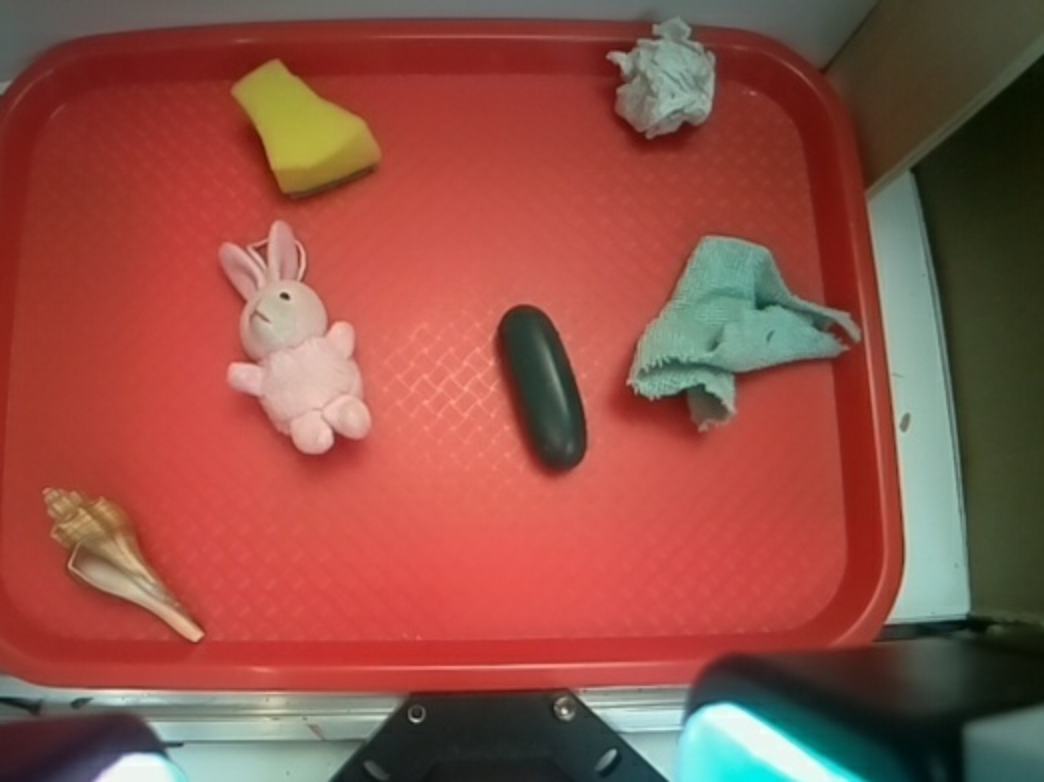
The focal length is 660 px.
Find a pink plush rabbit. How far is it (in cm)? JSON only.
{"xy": [295, 343], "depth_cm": 25.2}
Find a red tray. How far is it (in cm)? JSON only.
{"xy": [433, 647], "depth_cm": 26.9}
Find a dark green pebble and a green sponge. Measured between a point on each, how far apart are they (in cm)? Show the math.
Dark green pebble: pixel (543, 385), depth: about 26.4 cm
Green sponge: pixel (303, 131), depth: about 27.1 cm
Offset in the image plane: about 14.7 cm
Depth offset = 27.1 - 26.4 = 0.7 cm
Straight-line distance = sqrt(offset in the image plane^2 + depth offset^2) = sqrt(14.7^2 + 0.7^2) = 14.7 cm
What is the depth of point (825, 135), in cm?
28.4
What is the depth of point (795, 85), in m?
0.286
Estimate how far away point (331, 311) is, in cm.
28.5
